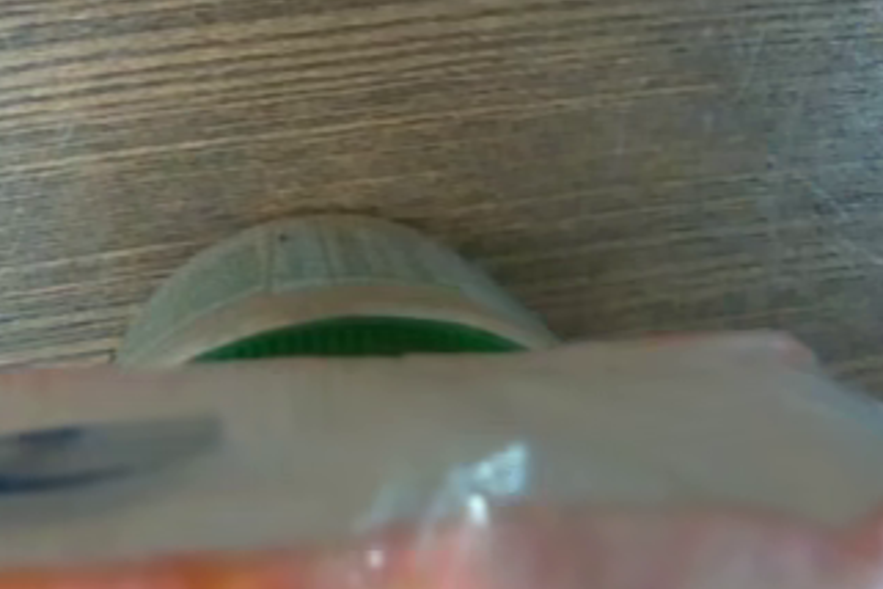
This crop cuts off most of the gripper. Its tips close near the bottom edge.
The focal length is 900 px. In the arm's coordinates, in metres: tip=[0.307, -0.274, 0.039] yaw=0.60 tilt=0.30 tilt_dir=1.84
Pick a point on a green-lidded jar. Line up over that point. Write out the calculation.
Green-lidded jar: at (320, 284)
Spot straight below the gripper: (338, 412)
Gap right in the image ≈ -0.004 m
Gap up in the image ≈ 0.027 m
Image right, in the arm's axes = (cos(yaw), sin(yaw)) = (cos(0.60), sin(0.60)) = (0.825, 0.565)
Image up, in the arm's axes = (-sin(yaw), cos(yaw)) = (-0.565, 0.825)
Move = gap right * image right + gap up * image up = -0.004 * (0.825, 0.565) + 0.027 * (-0.565, 0.825) = (-0.019, 0.020) m
New position = tip + move = (0.307, -0.274) + (-0.019, 0.020) = (0.288, -0.254) m
Length of the move = sqrt((-0.019)^2 + 0.020^2) = 0.028 m
Lined up to begin with (within 0.02 m)? 0.028 >= 0.02, so no
